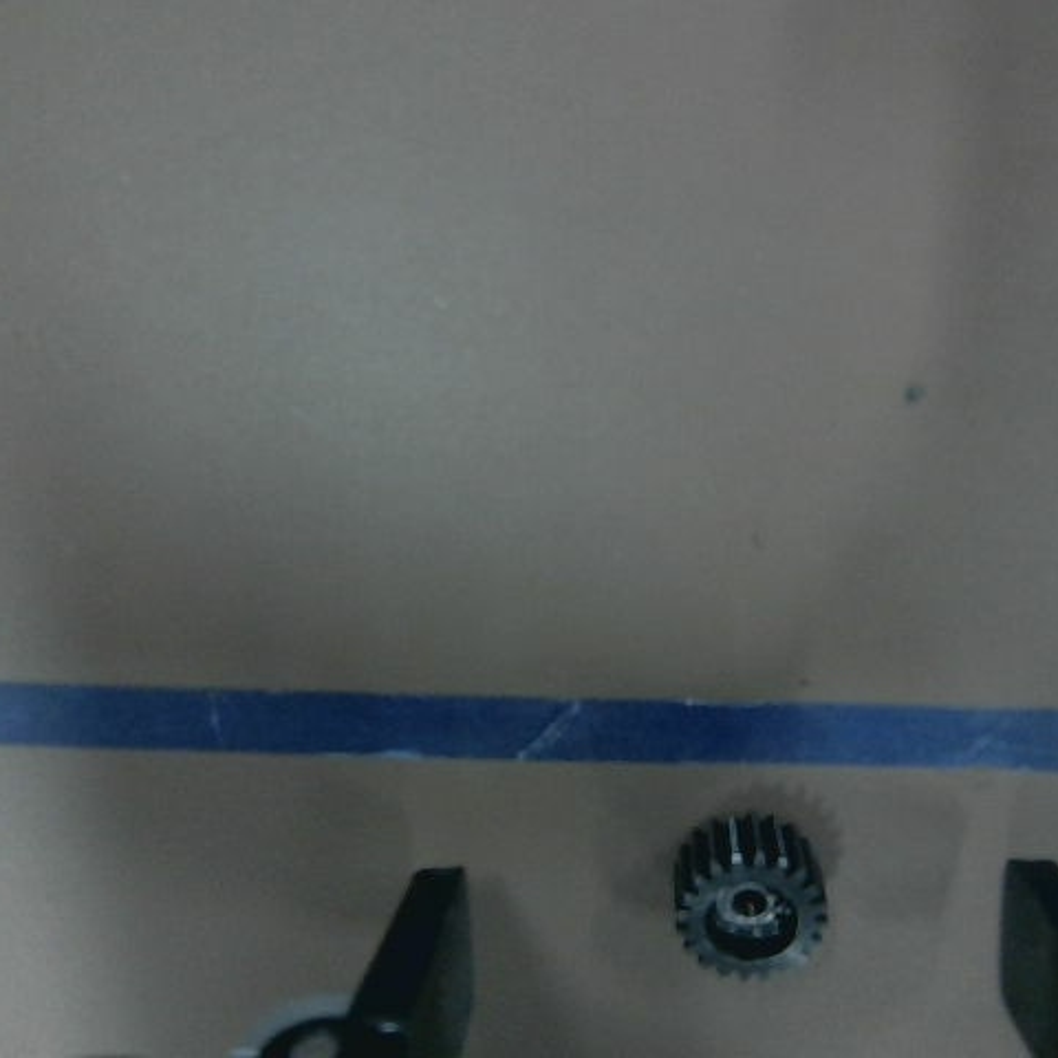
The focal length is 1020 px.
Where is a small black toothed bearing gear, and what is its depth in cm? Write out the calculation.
Position in the image: (750, 898)
Endpoints: (750, 814), (750, 975)
Apparent span = 975 − 814 = 161 px
Actual span ≈ 2.3 cm
Distance = focal length × actual span / apparent span = 1020 × 2.3 / 161 = 14.6 cm
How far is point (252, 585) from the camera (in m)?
0.141
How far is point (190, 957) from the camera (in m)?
0.159
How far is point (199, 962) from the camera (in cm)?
15.9
